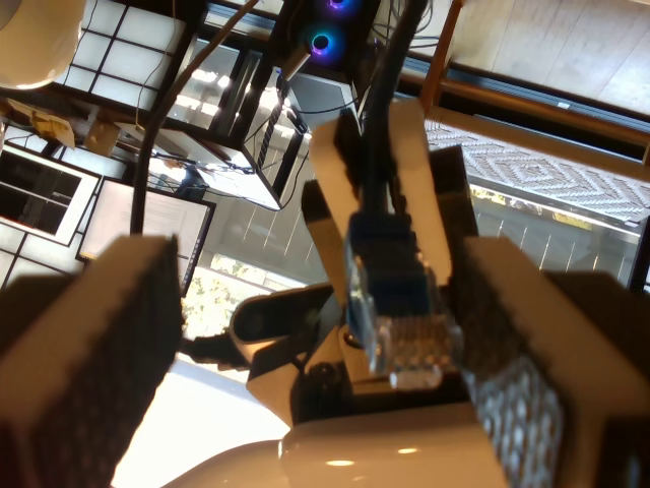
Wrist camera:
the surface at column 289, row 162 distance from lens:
88.3 inches
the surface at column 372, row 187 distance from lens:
4.9 inches
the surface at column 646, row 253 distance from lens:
88.3 inches
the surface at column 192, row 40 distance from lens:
97.6 inches
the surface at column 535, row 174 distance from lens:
81.4 inches
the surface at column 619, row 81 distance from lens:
84.4 inches
